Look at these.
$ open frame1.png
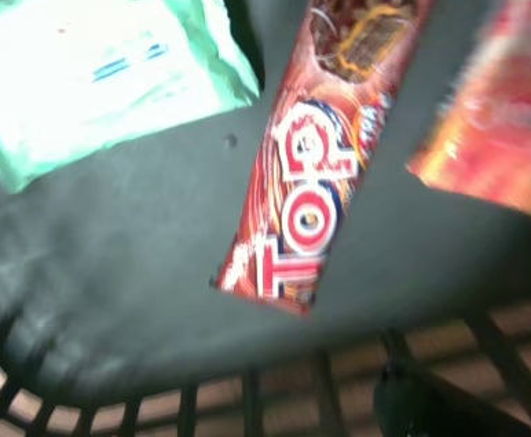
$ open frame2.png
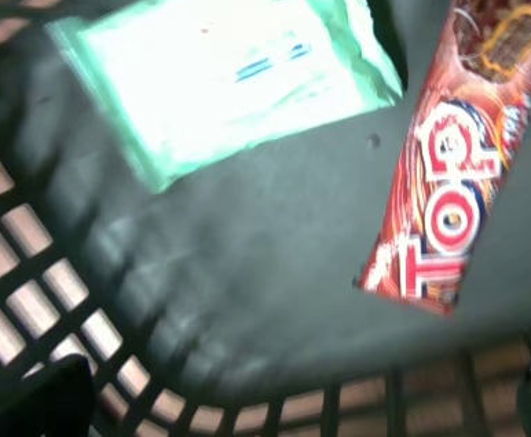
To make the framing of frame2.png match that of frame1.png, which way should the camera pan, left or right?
right
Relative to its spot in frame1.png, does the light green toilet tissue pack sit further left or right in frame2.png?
right
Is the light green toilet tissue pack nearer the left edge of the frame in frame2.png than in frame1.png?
no
